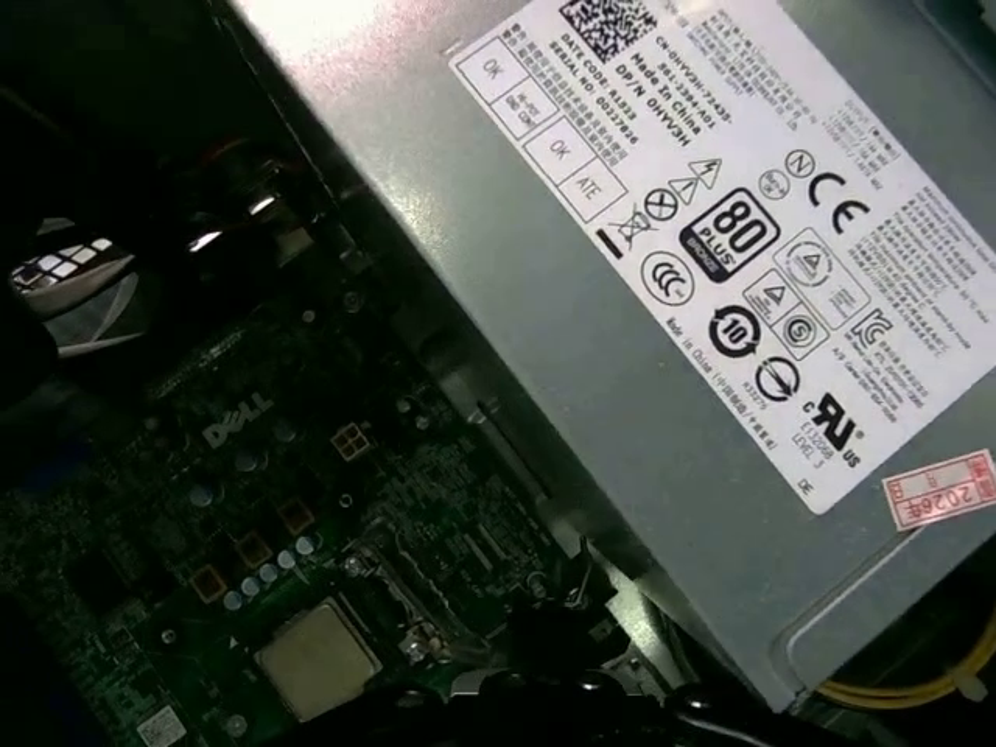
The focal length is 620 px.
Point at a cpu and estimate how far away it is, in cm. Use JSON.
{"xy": [318, 655], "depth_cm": 20.5}
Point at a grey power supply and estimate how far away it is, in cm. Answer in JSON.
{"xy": [701, 234], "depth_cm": 8.2}
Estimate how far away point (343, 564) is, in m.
0.213
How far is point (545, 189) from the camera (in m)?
0.082
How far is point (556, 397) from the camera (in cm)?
8.0
